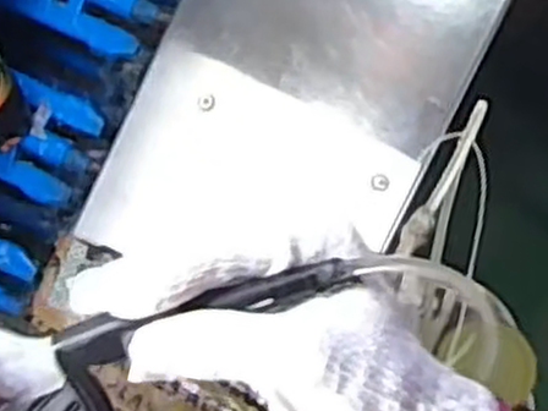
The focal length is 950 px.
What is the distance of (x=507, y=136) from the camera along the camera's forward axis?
1432 millimetres

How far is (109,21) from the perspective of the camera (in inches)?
32.88

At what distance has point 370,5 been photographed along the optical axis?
0.746m

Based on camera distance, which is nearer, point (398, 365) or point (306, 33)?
point (398, 365)

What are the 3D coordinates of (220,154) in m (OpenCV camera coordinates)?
(-0.043, -0.041, 0.768)

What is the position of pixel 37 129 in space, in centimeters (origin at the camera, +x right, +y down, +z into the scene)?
(-20.4, -6.6, 80.7)

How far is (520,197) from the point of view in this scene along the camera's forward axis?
4.787 ft

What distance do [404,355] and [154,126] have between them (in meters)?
0.448

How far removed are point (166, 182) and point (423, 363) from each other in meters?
0.433

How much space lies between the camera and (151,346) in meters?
0.339

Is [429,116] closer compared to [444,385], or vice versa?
[444,385]

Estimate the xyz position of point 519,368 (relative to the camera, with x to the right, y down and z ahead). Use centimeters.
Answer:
(18.7, 12.5, 73.9)

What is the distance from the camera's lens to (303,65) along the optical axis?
75.3cm

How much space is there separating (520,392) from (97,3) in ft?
1.558

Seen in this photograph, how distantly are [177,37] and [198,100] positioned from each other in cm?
5.4

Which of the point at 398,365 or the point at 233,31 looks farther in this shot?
the point at 233,31

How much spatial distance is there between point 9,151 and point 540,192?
0.885 m

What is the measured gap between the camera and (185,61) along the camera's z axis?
76.3 cm

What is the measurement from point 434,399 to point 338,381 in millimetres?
43

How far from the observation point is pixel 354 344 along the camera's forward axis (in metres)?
0.348

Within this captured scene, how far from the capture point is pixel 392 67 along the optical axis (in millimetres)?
735
